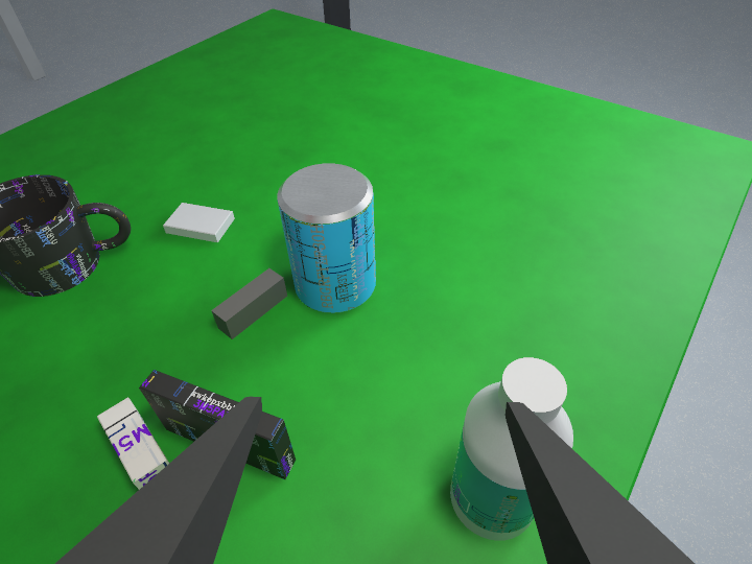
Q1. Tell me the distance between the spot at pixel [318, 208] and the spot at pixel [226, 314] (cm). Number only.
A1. 12

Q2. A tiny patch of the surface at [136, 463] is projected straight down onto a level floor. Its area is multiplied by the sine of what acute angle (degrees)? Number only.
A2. 90

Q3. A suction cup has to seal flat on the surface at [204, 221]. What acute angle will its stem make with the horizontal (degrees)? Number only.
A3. 90

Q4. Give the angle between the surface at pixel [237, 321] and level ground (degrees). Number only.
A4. 89

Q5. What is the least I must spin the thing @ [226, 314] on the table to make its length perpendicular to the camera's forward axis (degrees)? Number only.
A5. 49

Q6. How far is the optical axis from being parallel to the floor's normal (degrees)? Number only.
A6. 43

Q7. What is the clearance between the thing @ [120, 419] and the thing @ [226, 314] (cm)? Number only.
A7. 9

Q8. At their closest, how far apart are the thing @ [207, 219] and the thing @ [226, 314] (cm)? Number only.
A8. 9

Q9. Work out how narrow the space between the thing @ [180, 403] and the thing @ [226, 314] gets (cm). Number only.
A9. 7

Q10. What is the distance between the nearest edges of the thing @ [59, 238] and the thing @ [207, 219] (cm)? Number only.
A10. 4

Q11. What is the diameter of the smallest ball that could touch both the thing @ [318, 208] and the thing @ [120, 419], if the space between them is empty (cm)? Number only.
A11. 16

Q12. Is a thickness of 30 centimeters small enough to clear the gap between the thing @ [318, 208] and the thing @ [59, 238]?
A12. no

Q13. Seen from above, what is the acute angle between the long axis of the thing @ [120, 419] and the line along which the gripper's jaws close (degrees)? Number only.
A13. 48

